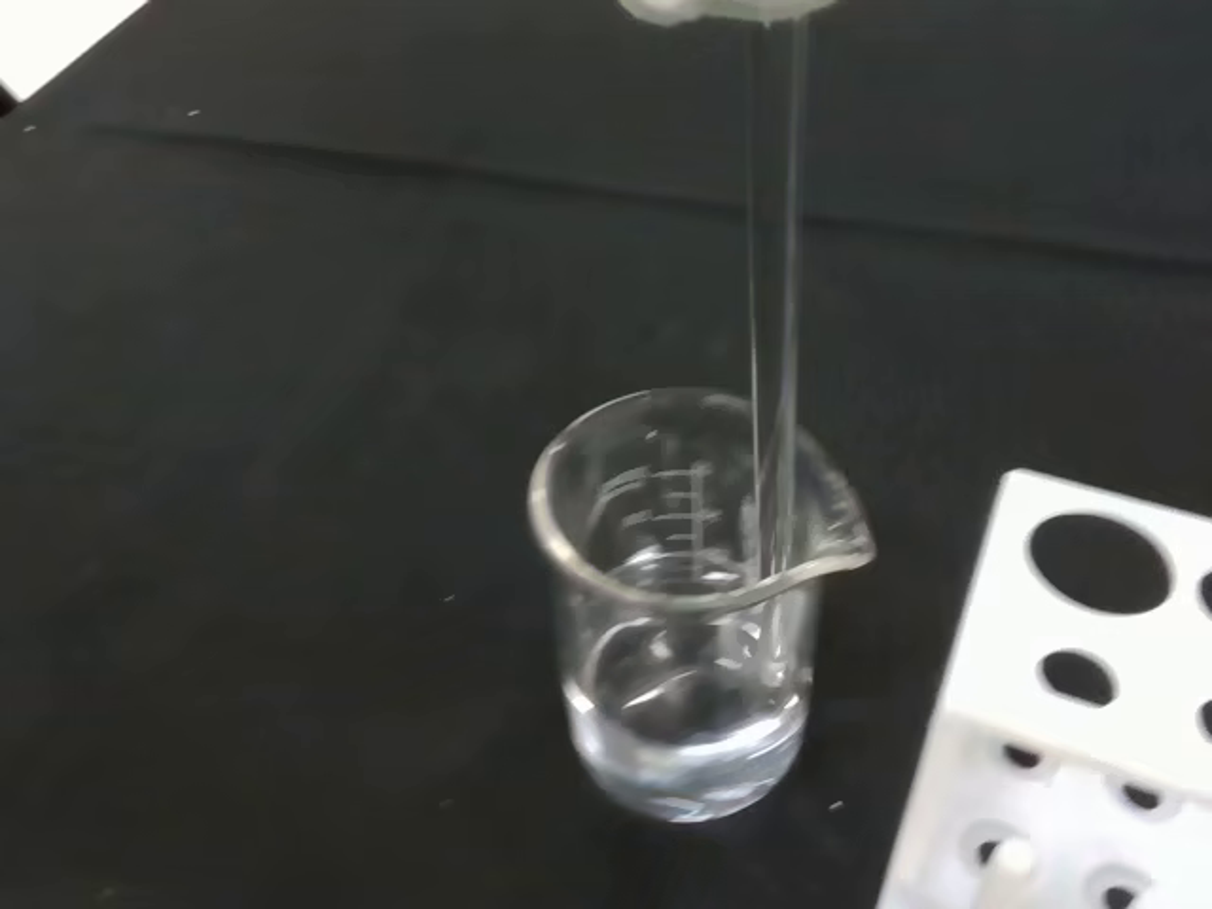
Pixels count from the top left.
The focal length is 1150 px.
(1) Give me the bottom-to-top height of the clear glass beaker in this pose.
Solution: 9.9 centimetres.
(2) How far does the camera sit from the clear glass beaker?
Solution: 25.7 centimetres.
